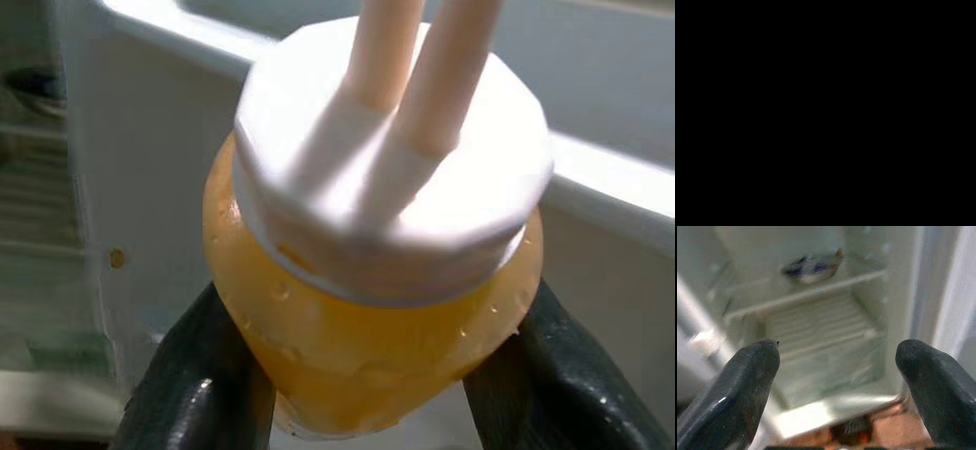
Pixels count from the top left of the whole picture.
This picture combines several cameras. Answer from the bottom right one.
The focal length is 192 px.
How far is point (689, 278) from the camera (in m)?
0.316
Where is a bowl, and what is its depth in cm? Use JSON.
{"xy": [813, 266], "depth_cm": 44.3}
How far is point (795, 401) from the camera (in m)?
0.625
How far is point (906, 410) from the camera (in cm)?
62.5
